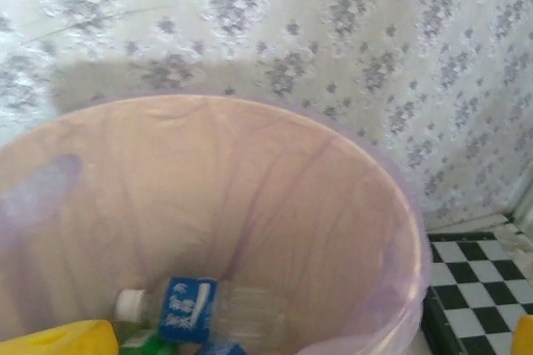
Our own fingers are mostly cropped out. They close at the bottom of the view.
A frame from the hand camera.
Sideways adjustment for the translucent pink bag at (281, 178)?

left 2.7 cm

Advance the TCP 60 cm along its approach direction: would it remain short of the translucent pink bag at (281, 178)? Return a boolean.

false

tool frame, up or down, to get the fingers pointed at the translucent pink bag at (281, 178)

down

